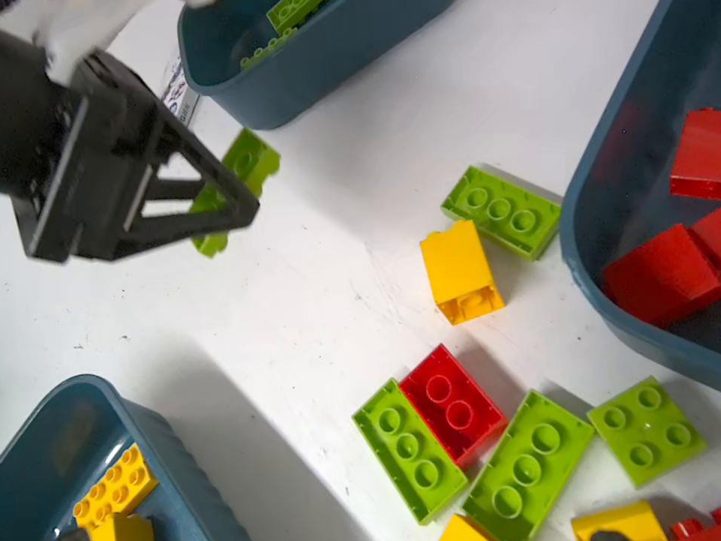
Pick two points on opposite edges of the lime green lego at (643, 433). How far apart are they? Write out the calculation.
Actual size ≈ 3.1 cm
Opposite edges: (614, 454), (678, 409)
Apparent size = √((678 − 614)² + (454 − 409)²) = 78 px
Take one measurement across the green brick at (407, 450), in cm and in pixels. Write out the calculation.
Actual size ≈ 3.0 cm
Opposite edges: (384, 468), (430, 433)
Apparent size = √((430 − 384)² + (468 − 433)²) = 58 px
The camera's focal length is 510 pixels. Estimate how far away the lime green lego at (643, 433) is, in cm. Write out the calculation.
Distance = focal length × actual size ÷ apparent size = 510 × 3.1 ÷ 78 = 20.3 cm
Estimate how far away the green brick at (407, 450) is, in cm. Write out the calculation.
Distance = focal length × actual size ÷ apparent size = 510 × 3.0 ÷ 58 = 26.4 cm
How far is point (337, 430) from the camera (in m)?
0.296
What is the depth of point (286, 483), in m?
0.298
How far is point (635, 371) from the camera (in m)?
0.238
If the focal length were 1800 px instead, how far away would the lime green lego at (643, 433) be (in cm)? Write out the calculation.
Distance = focal length × actual size ÷ apparent size = 1800 × 3.1 ÷ 78 = 71.5 cm
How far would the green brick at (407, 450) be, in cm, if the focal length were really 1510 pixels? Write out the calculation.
Distance = focal length × actual size ÷ apparent size = 1510 × 3.0 ÷ 58 = 78.1 cm
